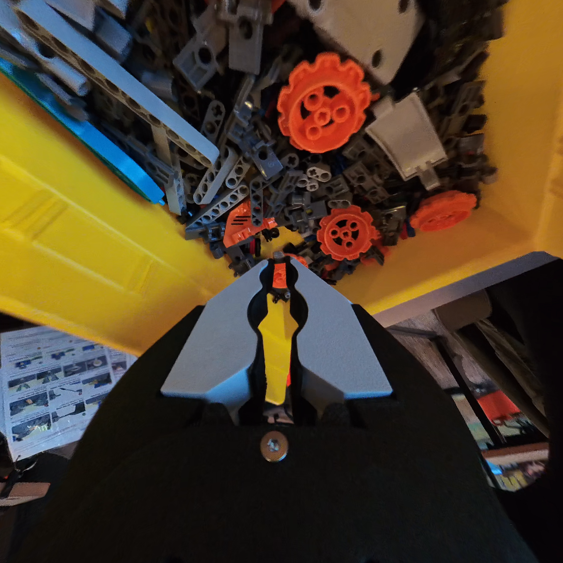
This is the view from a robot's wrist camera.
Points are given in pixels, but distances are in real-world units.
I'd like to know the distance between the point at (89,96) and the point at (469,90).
17.8 cm
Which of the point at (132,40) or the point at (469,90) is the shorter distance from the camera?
The point at (132,40)
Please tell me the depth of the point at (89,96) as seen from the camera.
10.3 cm
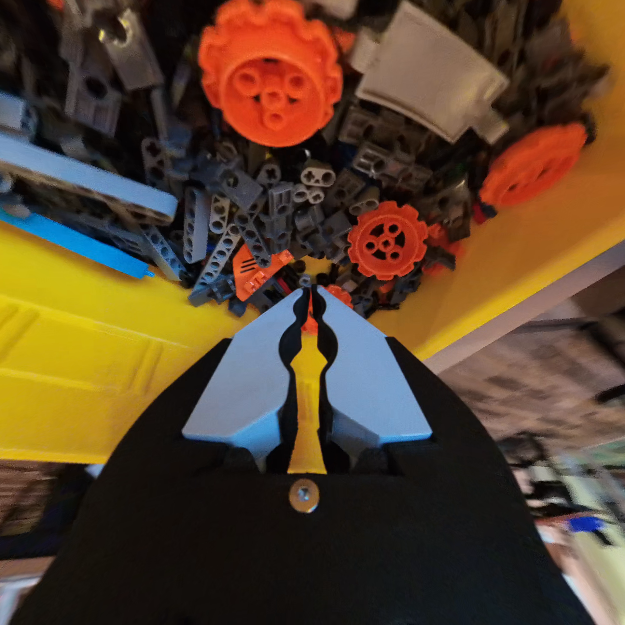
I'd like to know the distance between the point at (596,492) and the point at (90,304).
522.4 cm
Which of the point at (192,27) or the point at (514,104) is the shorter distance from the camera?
The point at (192,27)
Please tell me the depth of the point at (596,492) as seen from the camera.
321.2 cm
